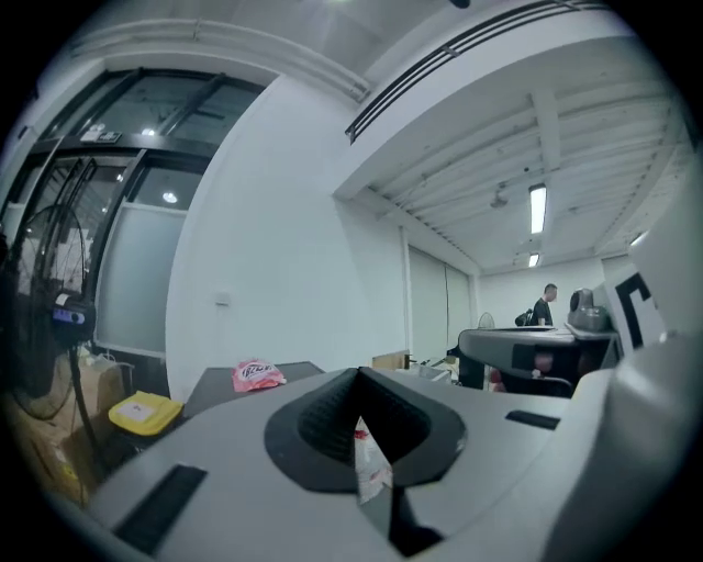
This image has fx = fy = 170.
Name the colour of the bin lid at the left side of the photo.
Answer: Yellow
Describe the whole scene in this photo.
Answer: A fisheye view looks past a gripper with black jaws into a white-walled indoor space with a dark-framed glass door on the left. A pink and white packet lies on a dark surface beyond the gripper, and a standing fan and a yellow lidded bin are on the left. In the background on the right, a person in dark clothes stands under ceiling lights.
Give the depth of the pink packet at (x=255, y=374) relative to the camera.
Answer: about 0.6 meters
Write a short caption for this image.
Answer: Robot gripper's fisheye view of a workspace
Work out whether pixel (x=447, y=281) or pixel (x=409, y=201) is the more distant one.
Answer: pixel (x=447, y=281)
